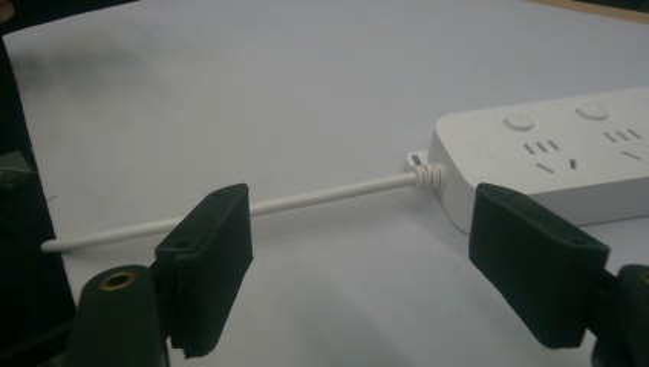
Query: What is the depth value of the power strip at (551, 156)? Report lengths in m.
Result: It's 0.152 m away.
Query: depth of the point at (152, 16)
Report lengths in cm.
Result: It's about 45.5 cm away.
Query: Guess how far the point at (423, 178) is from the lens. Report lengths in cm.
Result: Depth: 16.5 cm.
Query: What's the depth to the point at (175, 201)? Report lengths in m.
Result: That's 0.198 m.
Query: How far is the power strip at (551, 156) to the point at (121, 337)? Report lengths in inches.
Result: About 6.9 in.
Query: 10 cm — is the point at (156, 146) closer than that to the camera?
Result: No.
